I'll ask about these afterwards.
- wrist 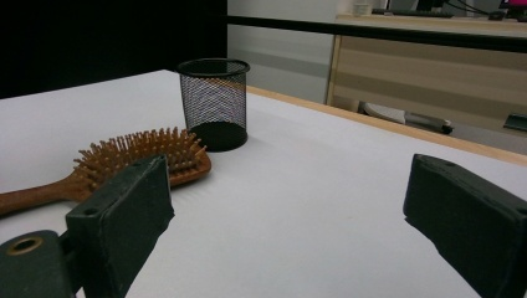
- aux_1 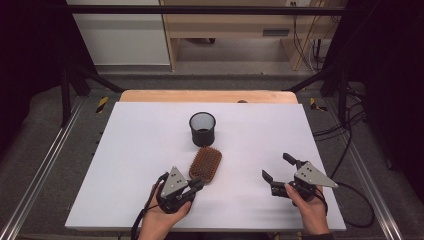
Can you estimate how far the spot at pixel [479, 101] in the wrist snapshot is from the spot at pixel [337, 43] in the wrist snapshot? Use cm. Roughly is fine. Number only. 70
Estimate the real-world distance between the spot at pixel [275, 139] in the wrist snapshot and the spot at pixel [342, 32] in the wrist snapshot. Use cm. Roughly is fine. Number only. 90
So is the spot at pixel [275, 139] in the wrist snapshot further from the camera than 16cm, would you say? yes
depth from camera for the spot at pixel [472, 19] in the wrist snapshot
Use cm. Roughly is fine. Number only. 124
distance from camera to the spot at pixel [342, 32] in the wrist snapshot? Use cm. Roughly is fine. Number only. 109
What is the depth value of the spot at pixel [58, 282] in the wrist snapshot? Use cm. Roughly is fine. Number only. 5
